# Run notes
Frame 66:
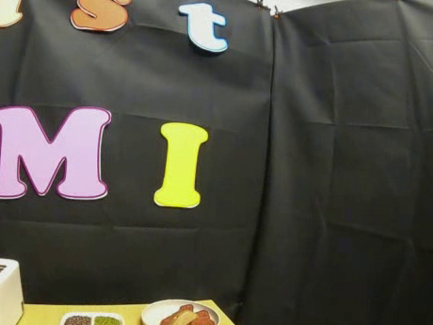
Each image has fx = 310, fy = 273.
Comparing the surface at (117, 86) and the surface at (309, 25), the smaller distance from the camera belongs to the surface at (117, 86).
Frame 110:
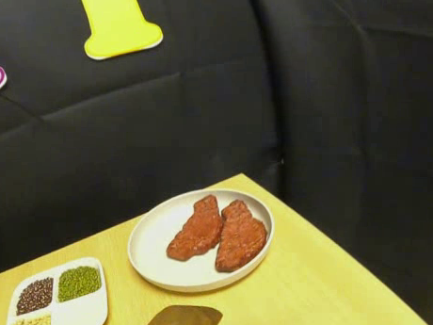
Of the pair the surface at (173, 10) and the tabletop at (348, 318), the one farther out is the surface at (173, 10).
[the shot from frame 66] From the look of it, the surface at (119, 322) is 23.9 inches from the camera.
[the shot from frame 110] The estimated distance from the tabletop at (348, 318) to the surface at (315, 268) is 3.4 inches.
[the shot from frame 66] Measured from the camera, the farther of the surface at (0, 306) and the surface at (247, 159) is the surface at (247, 159).
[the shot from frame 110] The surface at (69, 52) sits 19.8 inches from the camera.
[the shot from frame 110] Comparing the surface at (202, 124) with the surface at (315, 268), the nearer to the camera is the surface at (315, 268).
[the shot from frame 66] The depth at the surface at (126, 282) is 34.4 inches.
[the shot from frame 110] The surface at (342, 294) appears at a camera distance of 11.6 inches.
